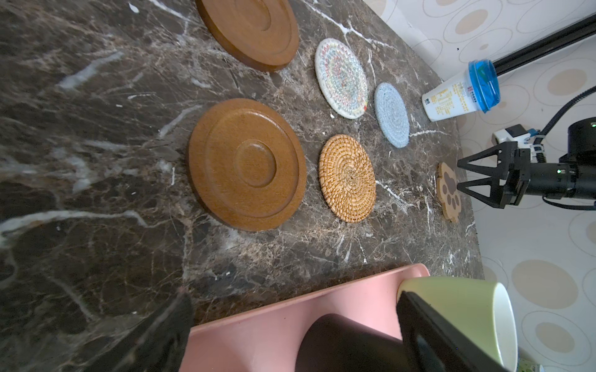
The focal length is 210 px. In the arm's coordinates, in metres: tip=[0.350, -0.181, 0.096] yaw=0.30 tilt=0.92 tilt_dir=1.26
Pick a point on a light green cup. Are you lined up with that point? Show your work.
Light green cup: at (472, 303)
Going straight down, the gripper lands at: (225, 279)
Error right in the picture ≈ 0.234 m
Error up in the picture ≈ -0.034 m
Picture right, in the arm's axes = (cos(yaw), sin(yaw)) = (cos(0.30), sin(0.30)) = (0.955, 0.296)
Picture up, in the arm's axes = (-sin(yaw), cos(yaw)) = (-0.296, 0.955)
Move = error right · picture right + error up · picture up = 0.234 · (0.955, 0.296) + (-0.034) · (-0.296, 0.955) = (0.234, 0.037) m
Goal = tip + move = (0.350, -0.181) + (0.234, 0.037) = (0.584, -0.144) m
Length of the move = √(0.234² + 0.037²) = 0.237 m
Lined up (within 0.02 m)? 0.237 ≥ 0.02, so no
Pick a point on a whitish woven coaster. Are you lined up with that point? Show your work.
Whitish woven coaster: at (338, 68)
Going straight down, the gripper lands at: (225, 279)
Error right in the picture ≈ 0.130 m
Error up in the picture ≈ 0.239 m
Picture right, in the arm's axes = (cos(yaw), sin(yaw)) = (cos(0.30), sin(0.30)) = (0.955, 0.296)
Picture up, in the arm's axes = (-sin(yaw), cos(yaw)) = (-0.296, 0.955)
Move = error right · picture right + error up · picture up = 0.130 · (0.955, 0.296) + 0.239 · (-0.296, 0.955) = (0.053, 0.267) m
Goal = tip + move = (0.350, -0.181) + (0.053, 0.267) = (0.403, 0.086) m
Length of the move = √(0.053² + 0.267²) = 0.272 m
Lined up (within 0.02 m)? 0.272 ≥ 0.02, so no
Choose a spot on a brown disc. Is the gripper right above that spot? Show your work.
Brown disc: at (253, 27)
Going straight down, the gripper lands at: (225, 279)
Error right in the picture ≈ 0.005 m
Error up in the picture ≈ 0.218 m
Picture right, in the arm's axes = (cos(yaw), sin(yaw)) = (cos(0.30), sin(0.30)) = (0.955, 0.296)
Picture up, in the arm's axes = (-sin(yaw), cos(yaw)) = (-0.296, 0.955)
Move = error right · picture right + error up · picture up = 0.005 · (0.955, 0.296) + 0.218 · (-0.296, 0.955) = (-0.060, 0.210) m
Goal = tip + move = (0.350, -0.181) + (-0.060, 0.210) = (0.290, 0.029) m
Length of the move = √((-0.060)² + 0.210²) = 0.218 m
Lined up (within 0.02 m)? 0.218 ≥ 0.02, so no
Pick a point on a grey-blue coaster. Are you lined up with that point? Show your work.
Grey-blue coaster: at (390, 107)
Going straight down, the gripper lands at: (225, 279)
Error right in the picture ≈ 0.257 m
Error up in the picture ≈ 0.233 m
Picture right, in the arm's axes = (cos(yaw), sin(yaw)) = (cos(0.30), sin(0.30)) = (0.955, 0.296)
Picture up, in the arm's axes = (-sin(yaw), cos(yaw)) = (-0.296, 0.955)
Move = error right · picture right + error up · picture up = 0.257 · (0.955, 0.296) + 0.233 · (-0.296, 0.955) = (0.176, 0.299) m
Goal = tip + move = (0.350, -0.181) + (0.176, 0.299) = (0.526, 0.118) m
Length of the move = √(0.176² + 0.299²) = 0.347 m
Lined up (within 0.02 m)? 0.347 ≥ 0.02, so no
